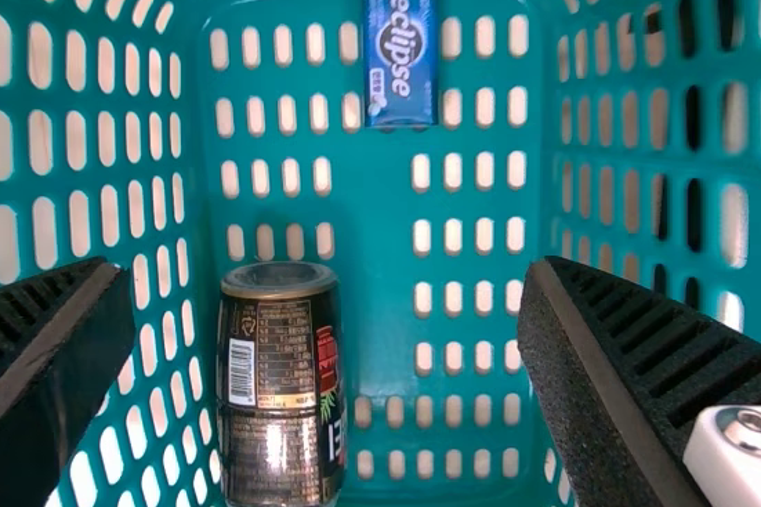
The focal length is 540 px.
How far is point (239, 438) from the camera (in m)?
0.268
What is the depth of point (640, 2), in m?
0.199
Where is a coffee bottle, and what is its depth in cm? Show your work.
Position in the image: (281, 391)
Endpoints: (217, 415), (342, 411)
Span in pixels = √((342 - 217)² + (415 - 411)²) = 125 px
Physical span ≈ 6.4 cm
Depth = focal length · physical span / span in pixels = 540 · 6.4 / 125 = 27.6 cm
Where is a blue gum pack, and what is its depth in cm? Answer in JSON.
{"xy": [401, 49], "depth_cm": 26.9}
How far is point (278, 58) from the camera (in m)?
0.293
